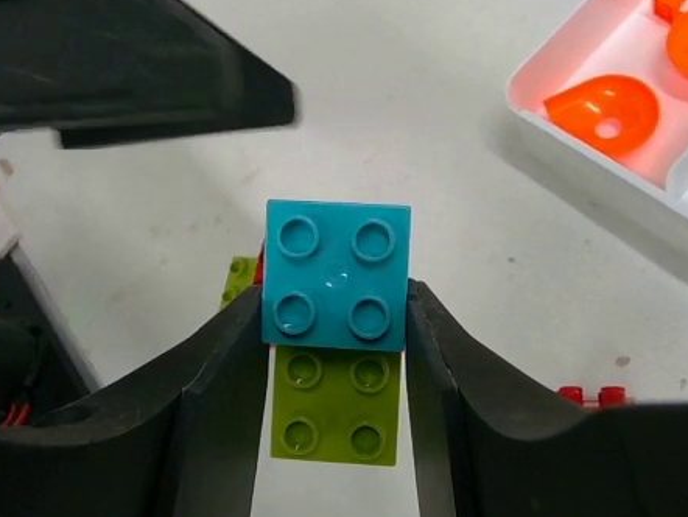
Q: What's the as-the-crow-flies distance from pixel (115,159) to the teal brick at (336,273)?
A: about 397 mm
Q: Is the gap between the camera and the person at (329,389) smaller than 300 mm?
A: not found
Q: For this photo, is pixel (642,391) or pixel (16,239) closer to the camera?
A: pixel (642,391)
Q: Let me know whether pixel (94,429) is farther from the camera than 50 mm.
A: yes
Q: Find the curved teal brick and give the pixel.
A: can't see any curved teal brick
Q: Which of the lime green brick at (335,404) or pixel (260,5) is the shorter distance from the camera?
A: the lime green brick at (335,404)
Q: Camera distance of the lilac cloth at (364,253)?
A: not visible
